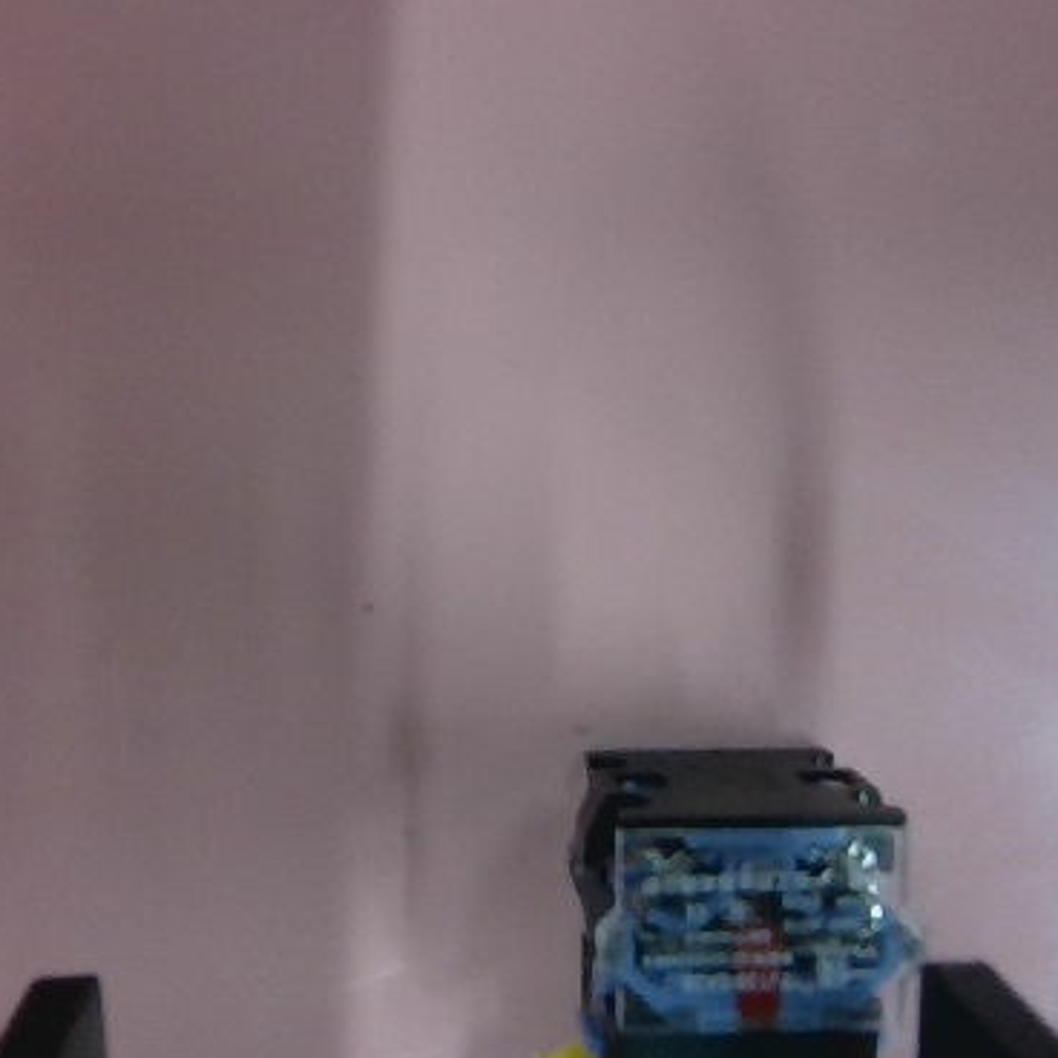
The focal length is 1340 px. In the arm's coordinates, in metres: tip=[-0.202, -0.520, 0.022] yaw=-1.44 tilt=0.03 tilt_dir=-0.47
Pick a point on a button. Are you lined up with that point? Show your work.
Button: at (743, 930)
Going straight down, the gripper lands at: (492, 946)
Gap right in the picture ≈ 0.025 m
Gap up in the picture ≈ 0.014 m
Picture right, in the arm's axes = (cos(yaw), sin(yaw)) = (cos(-1.44), sin(-1.44)) = (0.130, -0.991)
Picture up, in the arm's axes = (-sin(yaw), cos(yaw)) = (0.991, 0.130)
Move = gap right * picture right + gap up * picture up = 0.025 * (0.130, -0.991) + 0.014 * (0.991, 0.130) = (0.017, -0.023) m
Goal = tip + move = (-0.202, -0.520) + (0.017, -0.023) = (-0.185, -0.543) m
Length of the move = sqrt(0.017^2 + (-0.023)^2) = 0.029 m
Lined up (within 0.02 m)? 0.029 >= 0.02, so no
